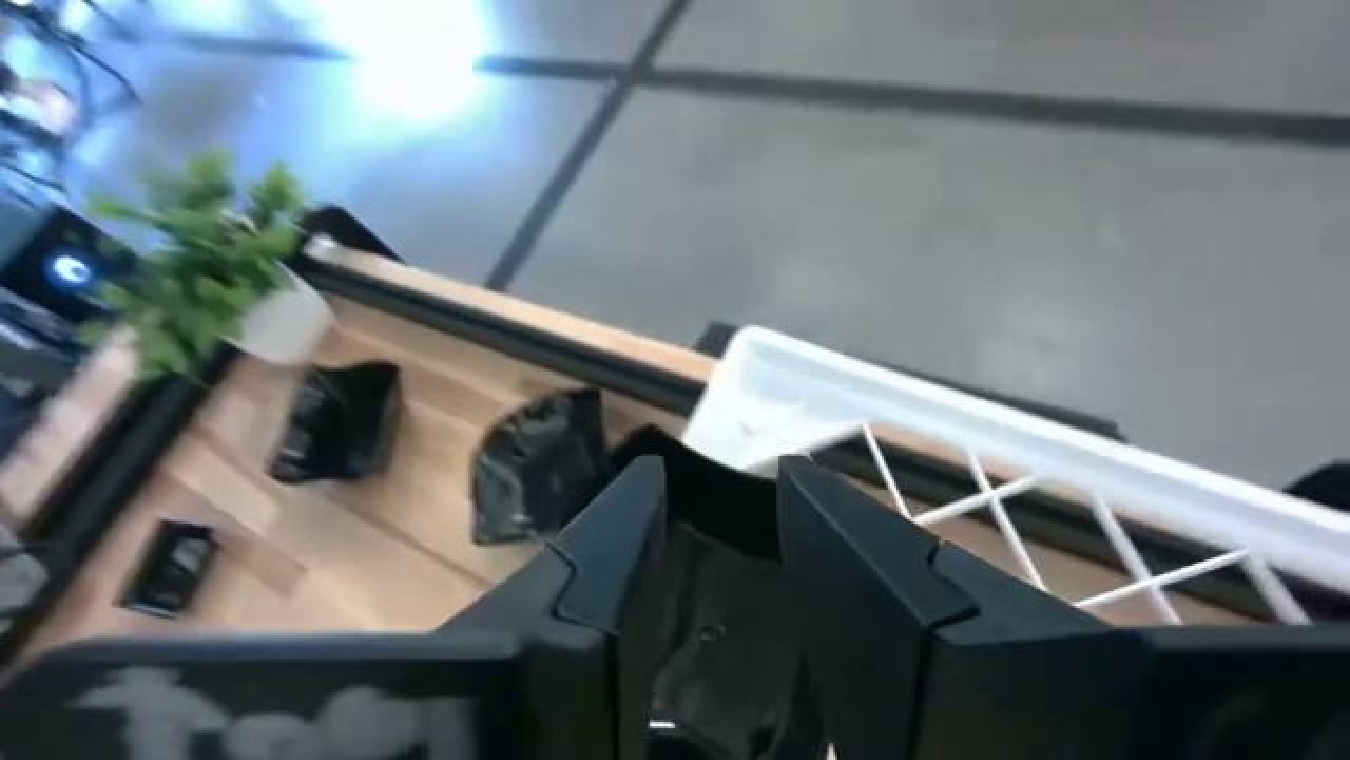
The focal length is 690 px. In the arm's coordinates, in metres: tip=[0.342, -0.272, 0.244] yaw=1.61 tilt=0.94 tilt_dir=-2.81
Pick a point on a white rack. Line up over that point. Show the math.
White rack: pixel (794, 397)
Going straight down, the gripper lands at: (897, 678)
Error right in the picture ≈ -0.008 m
Error up in the picture ≈ 0.071 m
Picture right, in the arm's axes = (cos(yaw), sin(yaw)) = (cos(1.61), sin(1.61)) = (-0.039, 0.999)
Picture up, in the arm's axes = (-sin(yaw), cos(yaw)) = (-0.999, -0.039)
Move = error right × picture right + error up × picture up = -0.008 × (-0.039, 0.999) + 0.071 × (-0.999, -0.039) = (-0.071, -0.011) m
Target = tip + move = (0.342, -0.272) + (-0.071, -0.011) = (0.271, -0.283) m
Length of the move = √((-0.071)² + (-0.011)²) = 0.072 m
Already lined up (within 0.02 m)? 0.072 ≥ 0.02, so no
